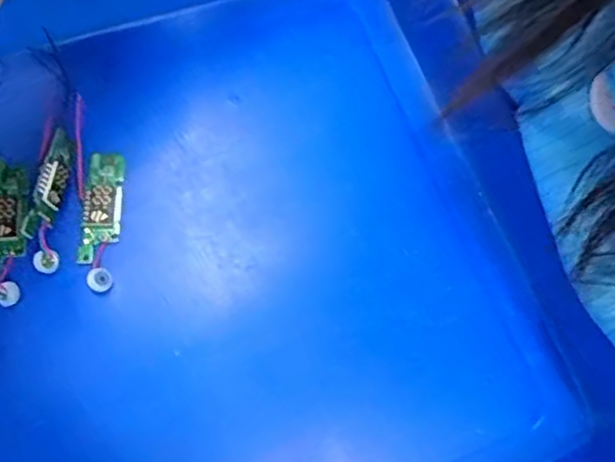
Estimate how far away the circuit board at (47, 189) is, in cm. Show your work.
Edges: (63, 128), (31, 238)
Real size ≈ 4.0 cm
Apparent size = √((63 - 31)² + (238 - 128)²) = 115 px
Focal length ≈ 640 px
Depth = focal length · real size / apparent size = 640 · 4.0 / 115 = 22.3 cm
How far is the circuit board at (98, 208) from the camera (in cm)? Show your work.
Edges: (105, 153), (93, 263)
Real size ≈ 4.0 cm
Apparent size = √((105 - 93)² + (263 - 153)²) = 111 px
Depth = focal length · real size / apparent size = 640 · 4.0 / 111 = 23.1 cm
